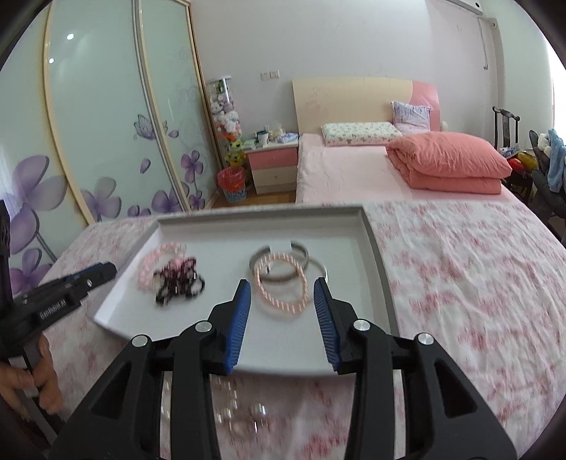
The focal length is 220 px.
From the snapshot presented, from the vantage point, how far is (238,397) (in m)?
0.135

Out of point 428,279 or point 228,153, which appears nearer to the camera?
point 428,279

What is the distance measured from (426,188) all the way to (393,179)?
0.635 feet

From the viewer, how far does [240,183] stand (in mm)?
1923

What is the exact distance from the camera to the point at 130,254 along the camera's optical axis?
0.265m

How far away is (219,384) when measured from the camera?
0.145m

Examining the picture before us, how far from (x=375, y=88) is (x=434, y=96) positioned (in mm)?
675

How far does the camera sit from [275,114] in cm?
191.8

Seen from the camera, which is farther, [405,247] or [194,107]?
[194,107]

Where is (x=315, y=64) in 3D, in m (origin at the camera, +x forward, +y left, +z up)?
(1.585, -0.301, 1.526)

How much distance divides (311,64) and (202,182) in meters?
1.512

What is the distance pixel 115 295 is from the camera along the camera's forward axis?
0.728 feet

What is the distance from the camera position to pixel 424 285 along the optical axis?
193 mm

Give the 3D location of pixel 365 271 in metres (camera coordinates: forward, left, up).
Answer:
(0.223, -0.091, -0.045)

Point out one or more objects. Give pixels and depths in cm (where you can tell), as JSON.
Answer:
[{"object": "pink striped bangle", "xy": [283, 283]}, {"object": "pale pink bead bracelet", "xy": [152, 262]}, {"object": "silver cuff bangle", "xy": [279, 264]}, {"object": "grey tray", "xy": [371, 243], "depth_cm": 22.5}]

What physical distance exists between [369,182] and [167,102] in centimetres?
153.0

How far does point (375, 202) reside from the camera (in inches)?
13.25

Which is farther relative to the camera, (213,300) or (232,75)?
(232,75)
